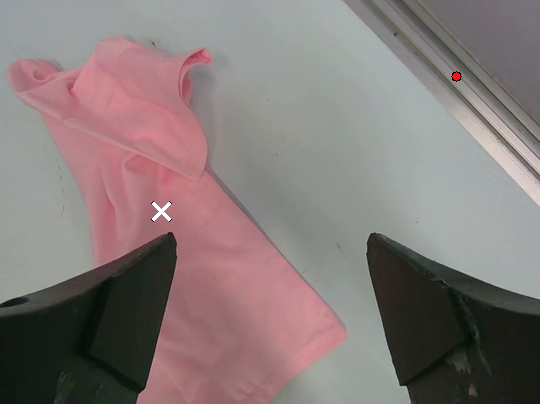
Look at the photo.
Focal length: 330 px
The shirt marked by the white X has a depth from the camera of 34 cm.
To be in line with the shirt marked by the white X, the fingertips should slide 12 cm left.
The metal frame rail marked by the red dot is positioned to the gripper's right.
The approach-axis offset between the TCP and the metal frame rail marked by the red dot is 22 cm.
